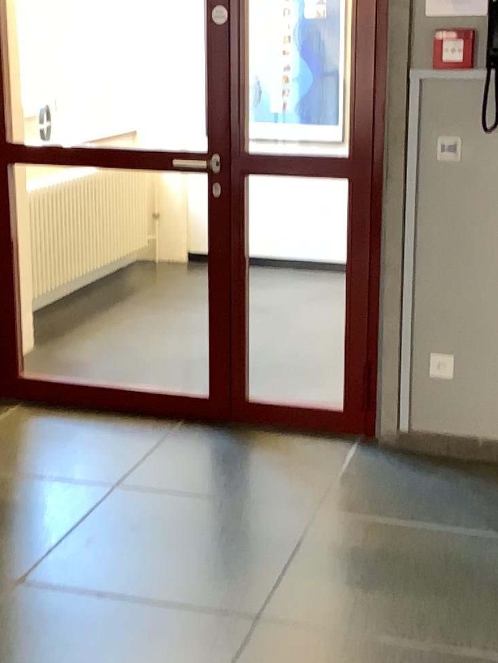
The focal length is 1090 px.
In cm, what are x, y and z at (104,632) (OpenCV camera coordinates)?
(-38, 79, 294)

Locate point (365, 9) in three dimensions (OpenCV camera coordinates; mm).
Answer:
(414, -1150, 3806)

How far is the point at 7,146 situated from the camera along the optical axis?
14.3 ft

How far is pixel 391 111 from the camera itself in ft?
12.6

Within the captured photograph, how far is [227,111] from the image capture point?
13.3 ft

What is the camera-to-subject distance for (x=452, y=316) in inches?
156

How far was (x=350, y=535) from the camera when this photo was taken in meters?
3.46

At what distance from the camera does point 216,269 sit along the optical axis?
13.7 ft

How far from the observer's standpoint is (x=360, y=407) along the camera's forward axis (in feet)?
13.9

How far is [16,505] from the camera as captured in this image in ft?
12.1

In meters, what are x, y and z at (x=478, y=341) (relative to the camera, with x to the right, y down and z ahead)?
(0.83, 0.04, 3.96)

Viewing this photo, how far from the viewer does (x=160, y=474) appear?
3.93 metres
